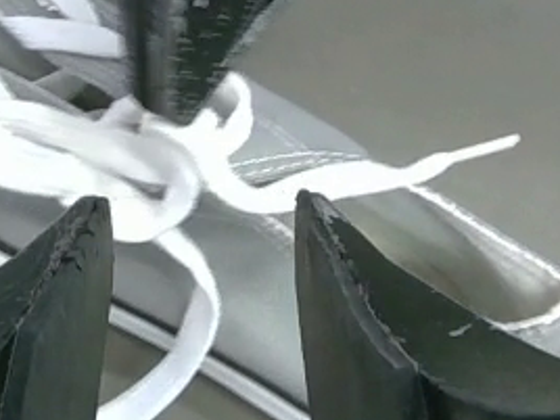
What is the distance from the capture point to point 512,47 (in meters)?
0.314

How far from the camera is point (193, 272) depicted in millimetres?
216

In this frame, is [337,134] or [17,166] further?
[337,134]

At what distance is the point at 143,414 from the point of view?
222 mm

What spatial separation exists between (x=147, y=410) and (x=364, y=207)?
0.079m

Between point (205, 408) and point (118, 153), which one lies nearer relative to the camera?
point (118, 153)

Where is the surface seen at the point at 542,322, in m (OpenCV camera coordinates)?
(0.058, 0.024, 0.193)

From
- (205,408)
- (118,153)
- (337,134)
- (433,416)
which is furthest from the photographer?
(205,408)

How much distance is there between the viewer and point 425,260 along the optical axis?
0.230 m

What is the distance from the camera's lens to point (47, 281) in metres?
0.100

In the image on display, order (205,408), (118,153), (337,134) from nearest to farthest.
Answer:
(118,153) → (337,134) → (205,408)

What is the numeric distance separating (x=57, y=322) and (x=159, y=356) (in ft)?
0.509

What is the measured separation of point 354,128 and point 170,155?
11.3 centimetres

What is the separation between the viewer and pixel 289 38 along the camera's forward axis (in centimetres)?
29.4

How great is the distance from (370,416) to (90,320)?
51 millimetres

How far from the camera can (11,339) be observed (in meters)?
0.082

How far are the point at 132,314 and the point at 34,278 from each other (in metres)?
0.126

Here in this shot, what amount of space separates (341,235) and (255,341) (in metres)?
0.101

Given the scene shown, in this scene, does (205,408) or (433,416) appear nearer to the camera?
(433,416)

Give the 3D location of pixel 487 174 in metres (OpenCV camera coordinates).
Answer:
(0.072, -0.013, 0.293)

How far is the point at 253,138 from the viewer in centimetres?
20.5

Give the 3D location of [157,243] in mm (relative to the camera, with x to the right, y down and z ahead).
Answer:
(-32, 8, 212)

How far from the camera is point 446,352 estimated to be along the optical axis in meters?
0.084
